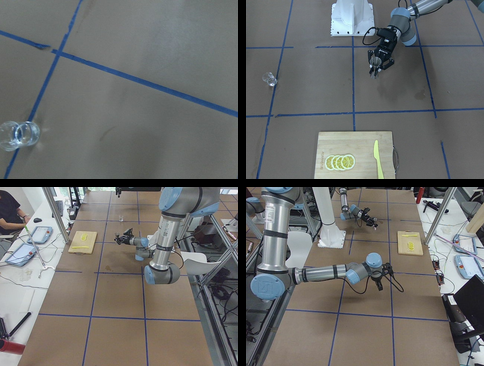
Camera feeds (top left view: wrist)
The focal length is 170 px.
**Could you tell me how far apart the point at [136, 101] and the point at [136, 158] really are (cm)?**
It's about 11 cm.

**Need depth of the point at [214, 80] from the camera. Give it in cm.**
Maybe 33 cm.

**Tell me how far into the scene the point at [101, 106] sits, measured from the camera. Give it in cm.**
It's roughly 35 cm from the lens.

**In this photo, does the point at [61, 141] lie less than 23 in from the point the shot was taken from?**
Yes.

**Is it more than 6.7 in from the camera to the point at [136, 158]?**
Yes.

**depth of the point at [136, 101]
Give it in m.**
Around 0.34 m.

